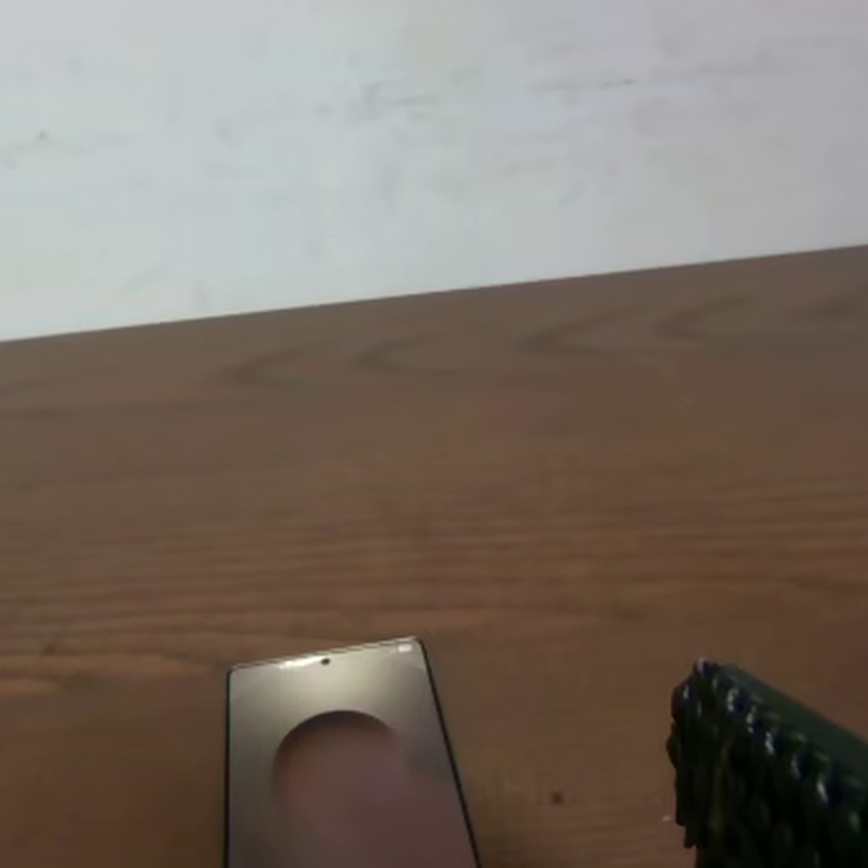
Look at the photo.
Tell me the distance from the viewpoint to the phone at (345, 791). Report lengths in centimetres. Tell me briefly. Looks like 26.8cm.
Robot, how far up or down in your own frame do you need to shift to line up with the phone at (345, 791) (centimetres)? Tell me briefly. Looks like 15.6cm down.
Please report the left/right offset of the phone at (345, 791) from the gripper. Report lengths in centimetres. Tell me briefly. Maybe 0.7cm right.
